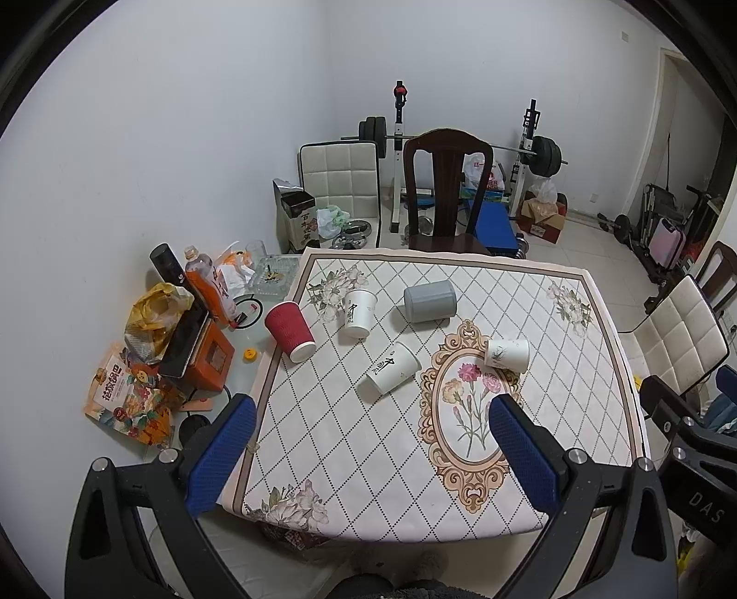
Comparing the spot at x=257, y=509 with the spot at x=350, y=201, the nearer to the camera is the spot at x=257, y=509.
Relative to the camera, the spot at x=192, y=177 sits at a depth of 0.600 m.
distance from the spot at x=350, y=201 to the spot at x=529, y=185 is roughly 1.555 m
